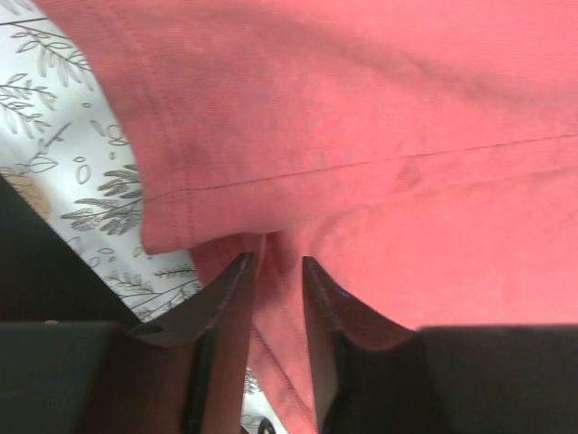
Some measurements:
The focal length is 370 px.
Give me the range from the camera to the spot at [533, 261]. Report lengths in centimetres.
Answer:
By my estimate, the spot at [533, 261] is 17.4 cm from the camera.
What's the camera depth reading for the spot at [138, 213]? Report lengths in centimetres.
Answer:
From the lens, the spot at [138, 213] is about 15.7 cm away.
depth of the spot at [524, 20]
Report lengths in centimetres.
Answer:
The depth of the spot at [524, 20] is 13.1 cm.
camera to the spot at [272, 158] distance pls
Report lengths in centimetres.
Answer:
The spot at [272, 158] lies at roughly 14.2 cm from the camera.
how far is it the spot at [138, 213] to the spot at [524, 20]
Report lengths in centimetres.
Answer:
The distance separating the spot at [138, 213] and the spot at [524, 20] is roughly 16.6 cm.
